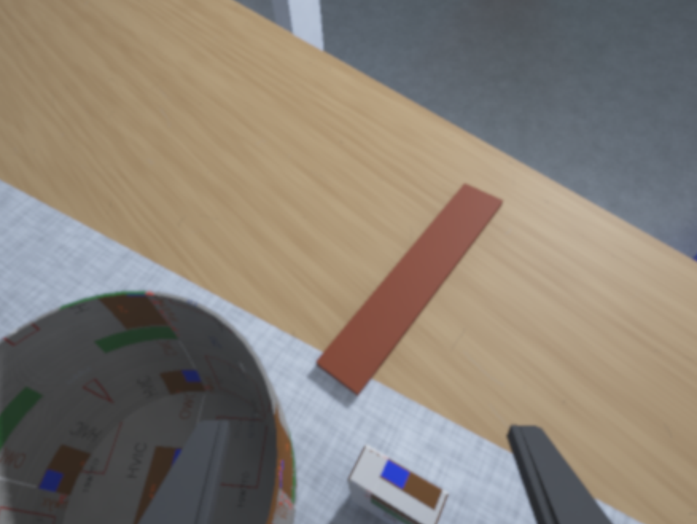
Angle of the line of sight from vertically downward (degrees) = 35
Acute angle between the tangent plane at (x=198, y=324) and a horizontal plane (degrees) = 89
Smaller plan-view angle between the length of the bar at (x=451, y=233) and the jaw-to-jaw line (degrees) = 52
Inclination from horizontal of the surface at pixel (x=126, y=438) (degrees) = 0
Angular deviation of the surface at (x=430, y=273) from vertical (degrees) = 90
